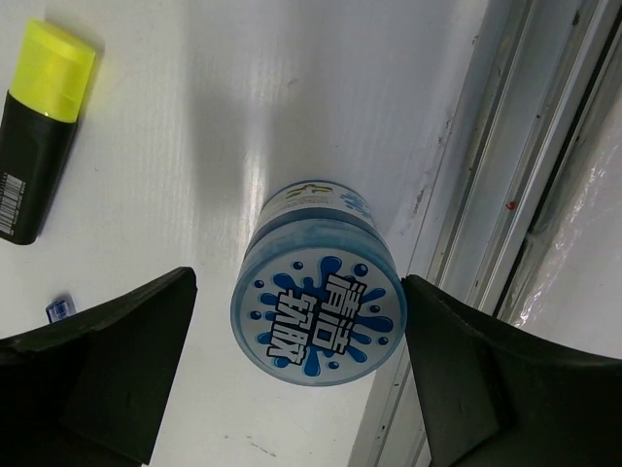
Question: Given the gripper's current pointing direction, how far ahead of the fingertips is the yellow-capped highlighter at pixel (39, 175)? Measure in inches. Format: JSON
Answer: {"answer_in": 2}

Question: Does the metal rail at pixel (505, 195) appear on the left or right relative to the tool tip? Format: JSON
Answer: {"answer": "right"}

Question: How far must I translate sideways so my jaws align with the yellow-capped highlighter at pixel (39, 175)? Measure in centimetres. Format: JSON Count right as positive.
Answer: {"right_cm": -12}

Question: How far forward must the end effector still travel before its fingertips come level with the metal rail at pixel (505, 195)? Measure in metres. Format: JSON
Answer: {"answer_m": 0.06}

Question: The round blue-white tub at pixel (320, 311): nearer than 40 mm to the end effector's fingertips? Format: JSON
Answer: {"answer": true}

